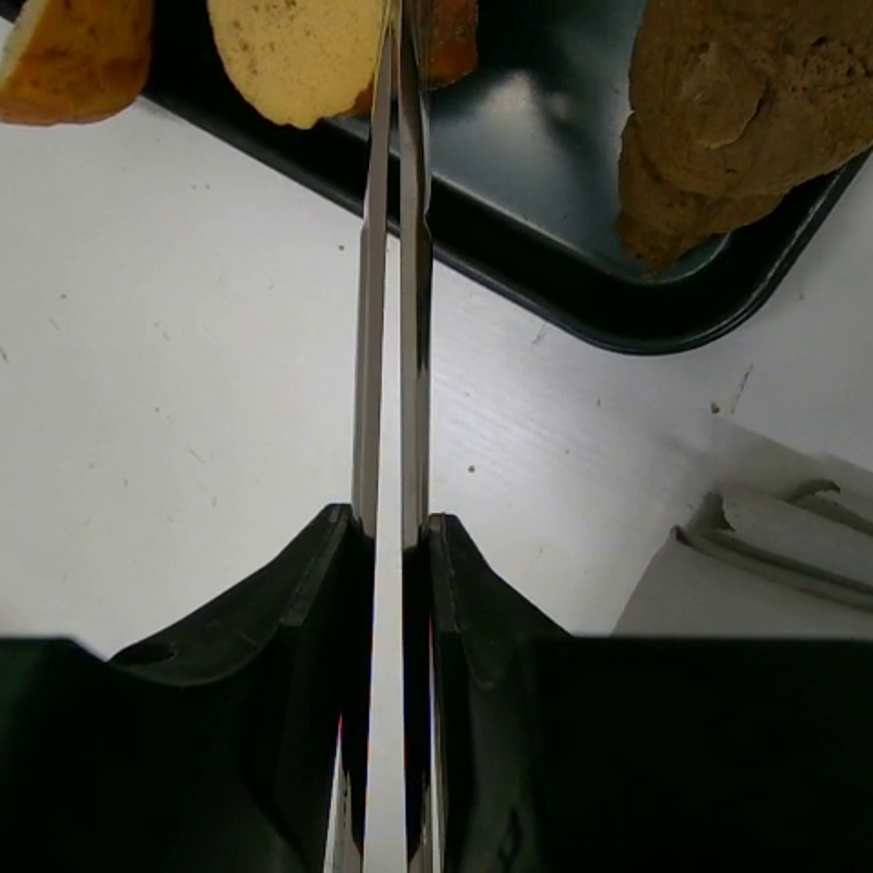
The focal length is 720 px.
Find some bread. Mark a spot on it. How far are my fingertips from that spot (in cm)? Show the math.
Where the fingertips would meet: at (389, 523), depth ≈ 14.9 cm
Bread: at (77, 55), depth ≈ 20.6 cm
Ahead = object depth - fingertip depth = 20.6 - 14.9 = 5.7 cm
Right of the fingertips ≈ -9.3 cm
Down from the fingertips ≈ -12.9 cm
Distance = √(ahead² + right² + down²) = √(5.7² + (-9.3)² + (-12.9)²) = 16.9 cm
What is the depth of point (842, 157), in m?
0.145
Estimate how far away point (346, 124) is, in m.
0.242
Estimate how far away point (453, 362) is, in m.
0.260
